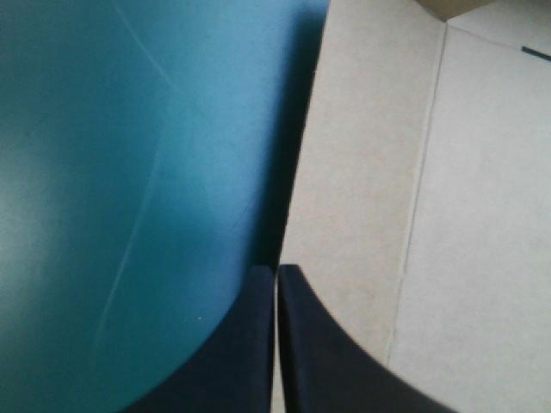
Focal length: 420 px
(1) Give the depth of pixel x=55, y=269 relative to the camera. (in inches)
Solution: 8.6
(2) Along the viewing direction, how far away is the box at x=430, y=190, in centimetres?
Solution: 27.0
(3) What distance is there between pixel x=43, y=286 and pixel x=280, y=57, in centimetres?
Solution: 17.6
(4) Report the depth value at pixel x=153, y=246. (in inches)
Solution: 9.1
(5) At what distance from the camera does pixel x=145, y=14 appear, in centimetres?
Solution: 22.6
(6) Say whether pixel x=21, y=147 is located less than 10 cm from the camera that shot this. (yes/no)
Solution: no
